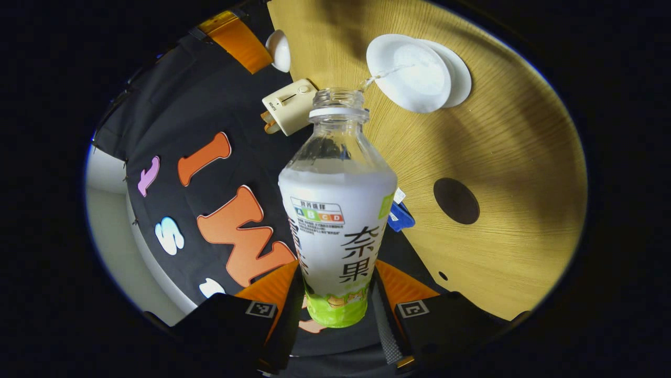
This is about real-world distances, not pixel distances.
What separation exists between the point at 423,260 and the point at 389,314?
2.078 ft

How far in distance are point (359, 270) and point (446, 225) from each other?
1.066 ft

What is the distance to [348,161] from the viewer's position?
0.073 m

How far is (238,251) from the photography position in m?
0.487

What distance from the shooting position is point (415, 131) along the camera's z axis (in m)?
0.223

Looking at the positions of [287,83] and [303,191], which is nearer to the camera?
[303,191]

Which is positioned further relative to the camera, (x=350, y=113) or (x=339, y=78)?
(x=339, y=78)

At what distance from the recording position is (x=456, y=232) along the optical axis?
0.281 m

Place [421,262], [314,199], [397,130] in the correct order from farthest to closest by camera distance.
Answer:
1. [421,262]
2. [397,130]
3. [314,199]

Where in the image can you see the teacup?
(409, 73)

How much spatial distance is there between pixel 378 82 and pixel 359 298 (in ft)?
0.718

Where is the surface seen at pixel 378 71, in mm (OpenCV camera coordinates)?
(41, -128, 115)

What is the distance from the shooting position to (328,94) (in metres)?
0.078

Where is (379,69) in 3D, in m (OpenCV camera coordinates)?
(0.042, -0.128, 0.112)

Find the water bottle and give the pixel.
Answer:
(338, 210)

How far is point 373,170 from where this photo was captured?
72 mm

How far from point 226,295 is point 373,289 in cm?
10.1

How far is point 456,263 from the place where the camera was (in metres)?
0.335

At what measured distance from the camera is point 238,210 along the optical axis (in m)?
0.506
